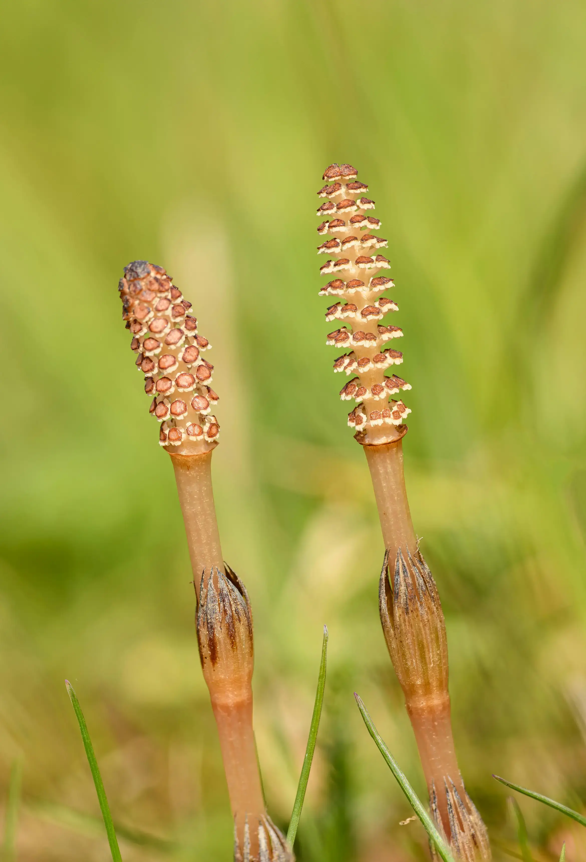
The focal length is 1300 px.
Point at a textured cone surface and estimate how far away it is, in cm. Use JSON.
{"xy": [361, 307], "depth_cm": 14.0}
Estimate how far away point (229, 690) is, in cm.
14.4
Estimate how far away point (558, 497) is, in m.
0.186
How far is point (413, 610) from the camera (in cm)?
14.3
